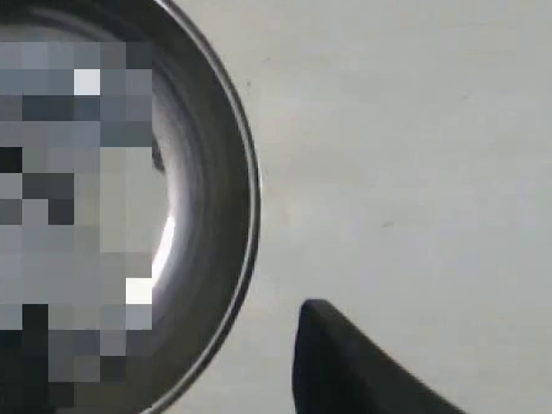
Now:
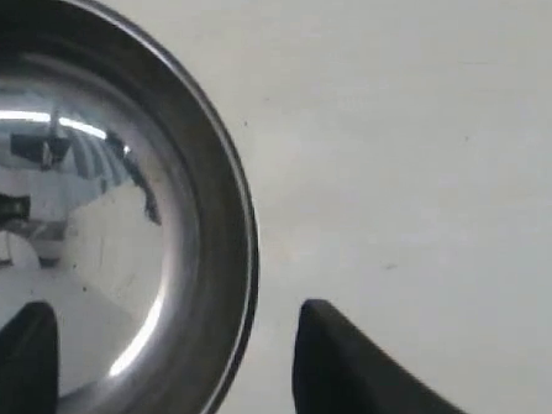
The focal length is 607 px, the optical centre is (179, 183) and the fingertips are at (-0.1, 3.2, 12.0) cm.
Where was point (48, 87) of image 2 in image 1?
[55, 40]
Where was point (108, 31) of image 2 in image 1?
out of view
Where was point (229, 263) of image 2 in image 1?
[231, 213]
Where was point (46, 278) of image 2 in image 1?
[56, 228]
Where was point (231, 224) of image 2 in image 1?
[234, 173]
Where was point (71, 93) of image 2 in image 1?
[77, 47]
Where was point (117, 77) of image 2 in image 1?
[124, 30]
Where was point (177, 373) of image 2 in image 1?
[177, 321]
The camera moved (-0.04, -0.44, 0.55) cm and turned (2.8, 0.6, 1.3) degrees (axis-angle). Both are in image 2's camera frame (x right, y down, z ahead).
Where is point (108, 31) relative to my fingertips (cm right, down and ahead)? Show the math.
Same point in image 1: out of view, so can't triangulate
Depth: about 15.3 cm
Right of the camera = (x - centre x) * depth / focal length = (108 - 179) * 15.3 / 607 = -1.8 cm
Down from the camera = (y - centre y) * depth / focal length = (31 - 183) * 15.3 / 607 = -3.8 cm
Offset = (right, down, depth) - fingertips = (-1.8, -3.8, 15.3) - (-0.1, 3.2, 12.0) = (-1.7, -7.0, 3.3) cm
Between the fingers? no
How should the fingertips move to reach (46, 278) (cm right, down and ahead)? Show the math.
Same point in image 1: (56, 228)
Lens distortion: small
Without the rotation = (56, 228) rotated by (-2.8, -0.6, -1.3) degrees = (50, 261)
Parallax in y = 261 - 278 = -17 px
Pixels from centre = 261 - 183 = 78 px
Depth = (focal length * move down - pixels from centre * move ahead) / parallax = (607 * (-0.44) - 78 * 0.55) / (-17) = (-267.08 - 42.9) / (-17) = -309.98 / (-17) = 18.2 cm
Right of the camera = (x - centre x) * depth / focal length = (46 - 179) * 18.2 / 607 = -4.0 cm
Down from the camera = (y - centre y) * depth / focal length = (278 - 183) * 18.2 / 607 = 2.8 cm
Offset = (right, down, depth) - fingertips = (-4.0, 2.8, 18.2) - (-0.1, 3.2, 12.0) = (-3.9, -0.4, 6.2) cm
Between the fingers? no
